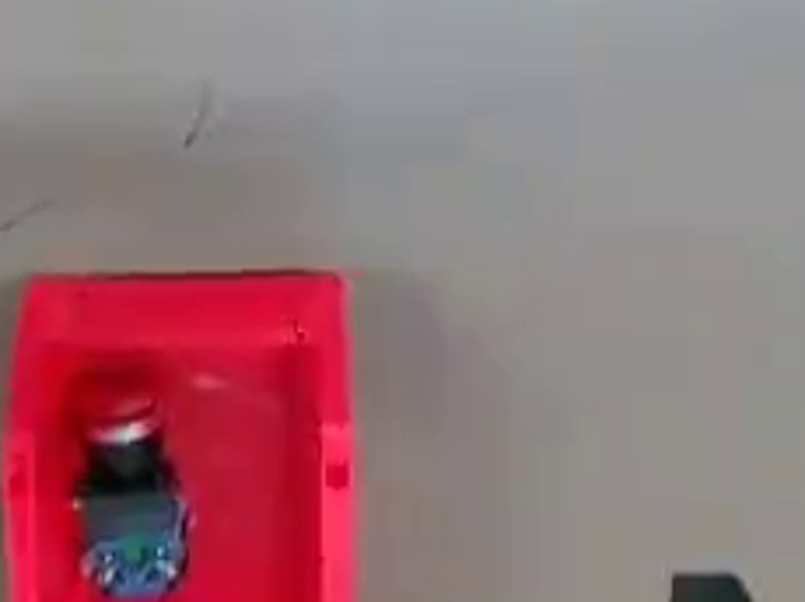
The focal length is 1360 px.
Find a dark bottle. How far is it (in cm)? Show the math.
Location: (124, 484)
Edges: (133, 386), (133, 596)
Size in pixels = 596 - 386 = 210 px
Actual size ≈ 7.4 cm
Distance = focal length * actual size / size in pixels = 1360 * 7.4 / 210 = 47.9 cm
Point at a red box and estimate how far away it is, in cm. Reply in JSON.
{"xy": [180, 547], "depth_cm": 48.7}
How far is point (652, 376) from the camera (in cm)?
52.3
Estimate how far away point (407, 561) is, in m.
0.527
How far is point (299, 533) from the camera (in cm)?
50.7
